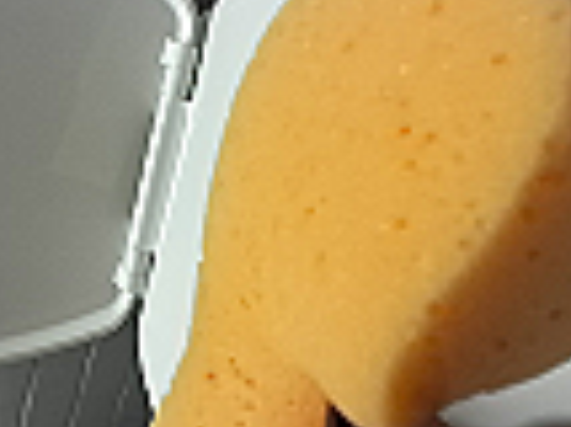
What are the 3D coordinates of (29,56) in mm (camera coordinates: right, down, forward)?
(-180, -111, 325)

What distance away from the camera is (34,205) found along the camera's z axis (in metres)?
0.356

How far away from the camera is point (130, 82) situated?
35.7 centimetres

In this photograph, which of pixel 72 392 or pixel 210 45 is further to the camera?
pixel 72 392

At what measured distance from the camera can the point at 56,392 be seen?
2.552 ft

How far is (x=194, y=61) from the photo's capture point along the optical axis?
0.361 meters

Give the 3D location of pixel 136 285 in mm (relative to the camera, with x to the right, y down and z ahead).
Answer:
(-125, 60, 391)

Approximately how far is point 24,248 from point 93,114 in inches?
4.62

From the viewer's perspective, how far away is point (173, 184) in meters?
0.373

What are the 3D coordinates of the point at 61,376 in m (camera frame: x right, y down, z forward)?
(-0.370, 0.269, 0.771)

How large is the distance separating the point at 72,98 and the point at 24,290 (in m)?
0.157

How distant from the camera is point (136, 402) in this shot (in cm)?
88.9

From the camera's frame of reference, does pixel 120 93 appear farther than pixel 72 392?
No

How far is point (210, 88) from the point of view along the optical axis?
1.135 feet

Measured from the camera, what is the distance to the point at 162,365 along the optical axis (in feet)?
1.187

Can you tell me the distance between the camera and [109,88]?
0.352 meters

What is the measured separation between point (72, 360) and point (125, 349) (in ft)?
0.287

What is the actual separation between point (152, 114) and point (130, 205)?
7.6 cm

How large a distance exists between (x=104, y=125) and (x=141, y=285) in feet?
0.441

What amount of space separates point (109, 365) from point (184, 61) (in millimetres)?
640
